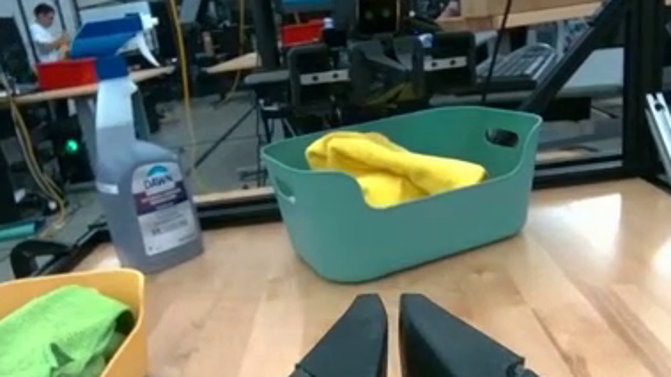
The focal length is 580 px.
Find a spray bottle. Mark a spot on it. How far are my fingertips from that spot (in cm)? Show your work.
Where the fingertips would meet: pixel (394, 331), depth ≈ 11.0 cm
Spray bottle: pixel (142, 188), depth ≈ 64.8 cm
Forward = object depth - fingertip depth = 64.8 - 11.0 = 53.8 cm
Right of the fingertips ≈ -23.5 cm
Down from the fingertips ≈ -6.8 cm
Distance = sqrt(forward^2 + right^2 + down^2) = sqrt(53.8^2 + (-23.5)^2 + (-6.8)^2) = 59.1 cm
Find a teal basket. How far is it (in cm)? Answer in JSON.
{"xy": [358, 241], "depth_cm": 54.4}
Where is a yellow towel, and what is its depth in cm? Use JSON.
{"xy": [397, 174], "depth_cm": 59.4}
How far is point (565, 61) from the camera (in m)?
0.722
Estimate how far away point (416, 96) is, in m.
0.565
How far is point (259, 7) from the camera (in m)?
1.267
